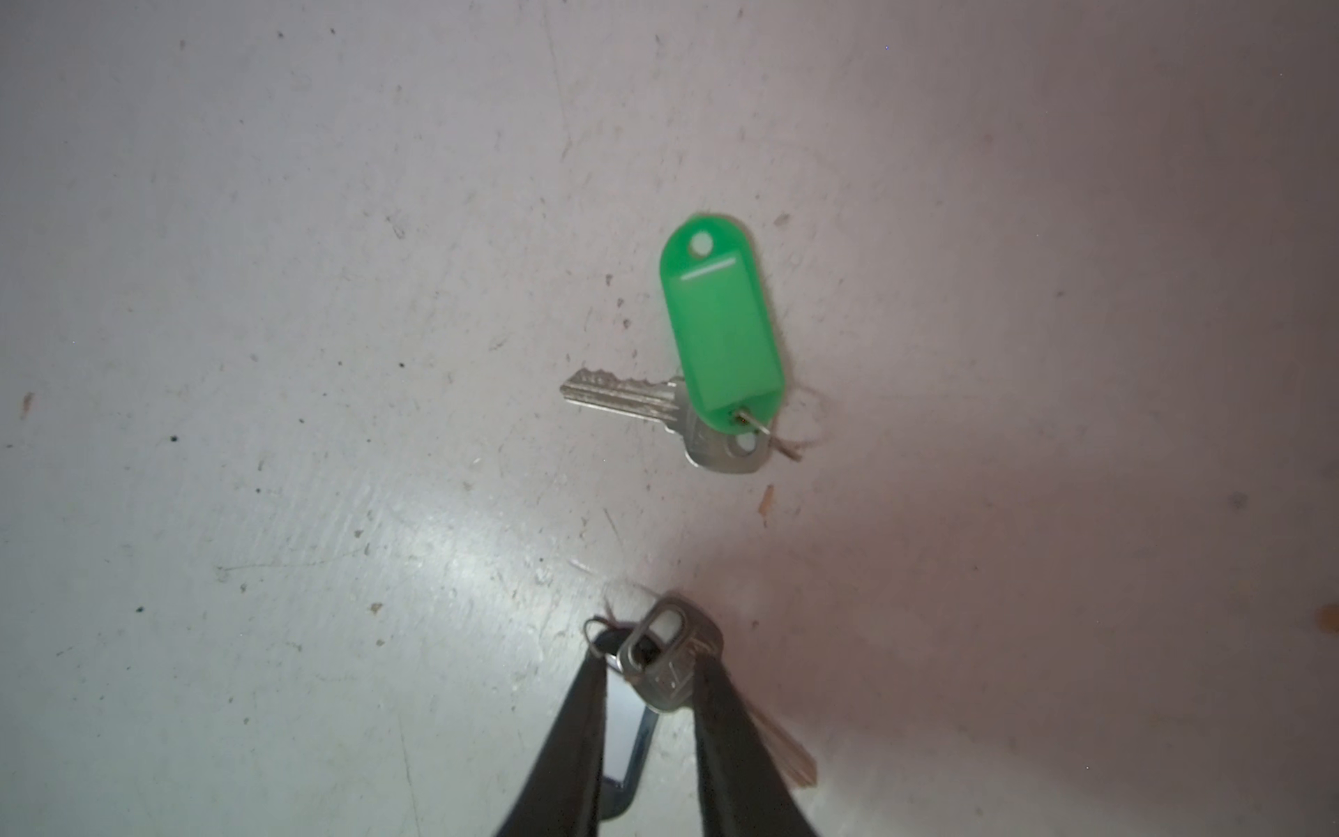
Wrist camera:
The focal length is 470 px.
Q1. How far from the camera would you say the silver key @ (657, 402) is? Tell me briefly.
A1. The depth is 4.8 in.

Q2. Report the point-to-point distance between the green-tagged key @ (708, 271) and the silver key @ (657, 402). Tell me briefly.
A2. It comes to 1.3 in.

Q3. the green-tagged key @ (708, 271) how wide
Tell me briefly.
A3. Close to 0.9 in.

Q4. How long is the green-tagged key @ (708, 271) at its longest point? Tell me briefly.
A4. Probably 2.0 in.

